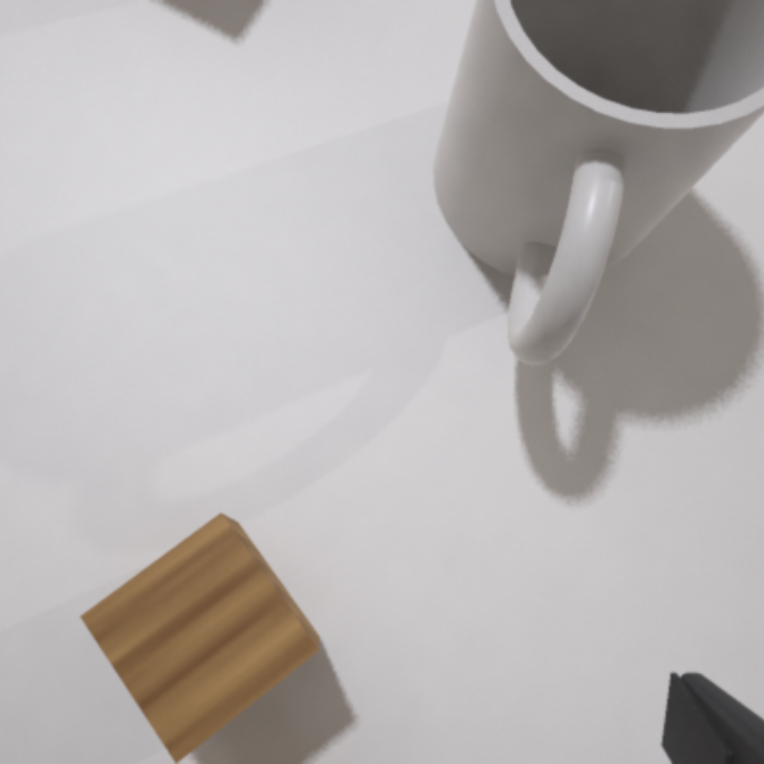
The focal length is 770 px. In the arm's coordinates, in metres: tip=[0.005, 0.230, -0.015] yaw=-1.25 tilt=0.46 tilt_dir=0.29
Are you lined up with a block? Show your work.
Block: at (201, 634)
Going straight down, the gripper lands at: (282, 654)
Offset right in the picture: about -0.016 m
Offset up in the picture: about 0.004 m
Picture right, in the arm's axes = (cos(yaw), sin(yaw)) = (cos(-1.25), sin(-1.25)) = (0.315, -0.949)
Picture up, in the arm's axes = (-sin(yaw), cos(yaw)) = (0.949, 0.315)
Move = offset right * picture right + offset up * picture up = -0.016 * (0.315, -0.949) + 0.004 * (0.949, 0.315) = (-0.001, 0.016) m
Target = tip + move = (0.005, 0.230) + (-0.001, 0.016) = (0.004, 0.246) m
Length of the move = sqrt((-0.001)^2 + 0.016^2) = 0.016 m
Lined up (within 0.02 m)? 0.016 < 0.02, so yes
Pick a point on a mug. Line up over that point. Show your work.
Mug: at (564, 129)
Going straight down, the gripper lands at: (282, 654)
Offset right in the picture: about 0.053 m
Offset up in the picture: about 0.102 m
Picture right, in the arm's axes = (cos(yaw), sin(yaw)) = (cos(-1.25), sin(-1.25)) = (0.315, -0.949)
Picture up, in the arm's axes = (-sin(yaw), cos(yaw)) = (0.949, 0.315)
Move = offset right * picture right + offset up * picture up = 0.053 * (0.315, -0.949) + 0.102 * (0.949, 0.315) = (0.113, -0.018) m
Target = tip + move = (0.005, 0.230) + (0.113, -0.018) = (0.118, 0.212) m
Length of the move = sqrt(0.113^2 + (-0.018)^2) = 0.114 m
Already lined up (within 0.02 m)? 0.114 >= 0.02, so no
